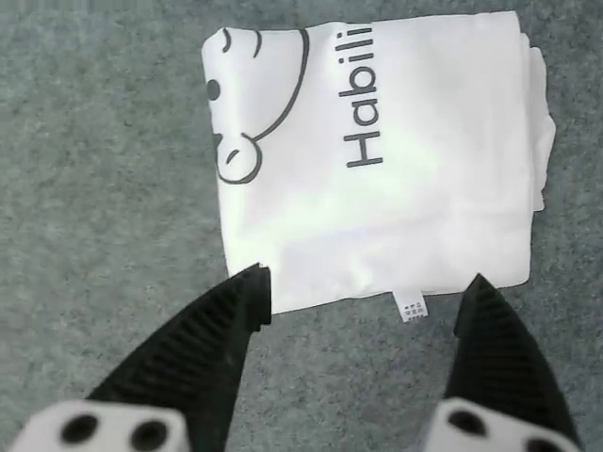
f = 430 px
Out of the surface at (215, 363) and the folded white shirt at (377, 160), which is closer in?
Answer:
The nearer one is the surface at (215, 363).
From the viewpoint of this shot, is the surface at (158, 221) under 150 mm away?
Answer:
no
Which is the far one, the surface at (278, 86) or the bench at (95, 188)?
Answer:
Probably the bench at (95, 188).
